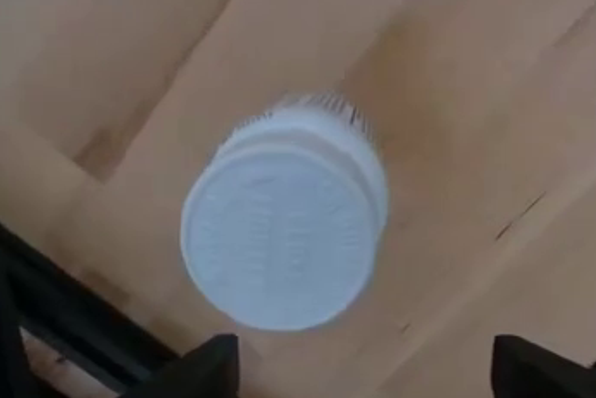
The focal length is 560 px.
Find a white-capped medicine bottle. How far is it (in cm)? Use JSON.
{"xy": [286, 209], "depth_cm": 12.7}
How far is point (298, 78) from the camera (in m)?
0.208
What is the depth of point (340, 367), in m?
0.249
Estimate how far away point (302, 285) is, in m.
0.134
